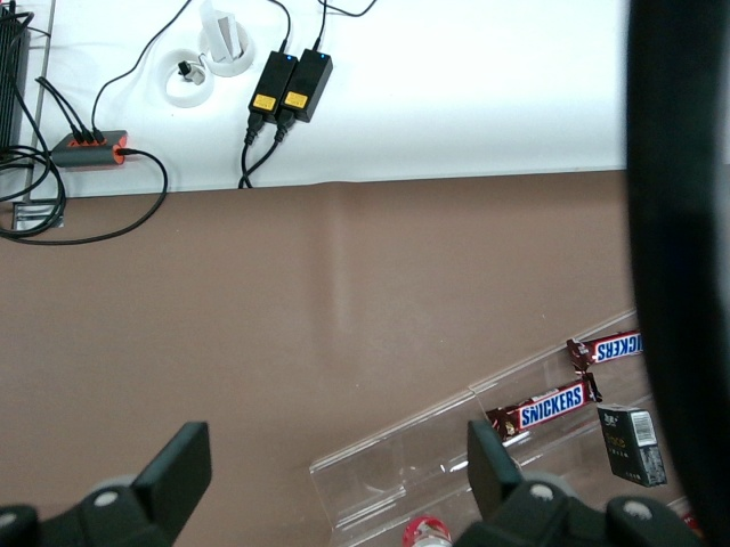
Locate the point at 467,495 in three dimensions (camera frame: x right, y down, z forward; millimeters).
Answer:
(111, 263, 531)

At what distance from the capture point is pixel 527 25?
2.326 ft

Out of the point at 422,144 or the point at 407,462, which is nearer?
the point at 407,462

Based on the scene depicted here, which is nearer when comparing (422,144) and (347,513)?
(347,513)

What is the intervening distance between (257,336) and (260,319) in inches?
0.89

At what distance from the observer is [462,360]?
1.916 ft

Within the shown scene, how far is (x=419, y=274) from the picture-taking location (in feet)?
2.025

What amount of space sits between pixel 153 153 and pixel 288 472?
476mm

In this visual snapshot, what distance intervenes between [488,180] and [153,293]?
0.499 metres

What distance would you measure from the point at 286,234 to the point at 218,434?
274 millimetres

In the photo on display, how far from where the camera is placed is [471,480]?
135 millimetres

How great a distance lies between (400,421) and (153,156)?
501 millimetres

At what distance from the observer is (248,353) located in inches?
23.01

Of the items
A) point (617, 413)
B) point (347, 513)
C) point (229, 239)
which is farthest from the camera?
point (229, 239)

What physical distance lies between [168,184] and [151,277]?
5.49 inches

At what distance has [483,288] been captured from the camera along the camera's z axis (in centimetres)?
61.1

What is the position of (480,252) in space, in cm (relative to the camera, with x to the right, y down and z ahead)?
(15.1, -2.5, 62.8)

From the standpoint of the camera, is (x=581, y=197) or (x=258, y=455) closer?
(x=258, y=455)

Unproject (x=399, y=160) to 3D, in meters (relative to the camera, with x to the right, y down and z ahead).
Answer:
(0.041, -0.163, 0.667)

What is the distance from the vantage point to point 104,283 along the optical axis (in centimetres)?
61.5

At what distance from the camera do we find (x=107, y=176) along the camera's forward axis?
655 mm

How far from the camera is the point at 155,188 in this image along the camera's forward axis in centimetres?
65.5

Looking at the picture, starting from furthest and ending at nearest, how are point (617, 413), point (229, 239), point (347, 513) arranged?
point (229, 239) → point (347, 513) → point (617, 413)
